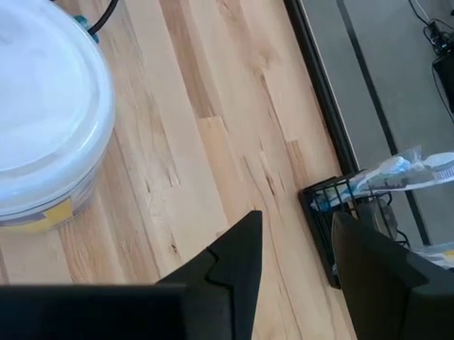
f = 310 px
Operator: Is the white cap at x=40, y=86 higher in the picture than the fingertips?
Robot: yes
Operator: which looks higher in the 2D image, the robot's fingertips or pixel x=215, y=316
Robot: the robot's fingertips
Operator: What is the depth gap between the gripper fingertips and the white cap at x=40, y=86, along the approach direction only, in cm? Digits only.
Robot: 4.2
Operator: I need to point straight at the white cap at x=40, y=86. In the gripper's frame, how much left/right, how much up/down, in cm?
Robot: left by 11.1; up by 4.3
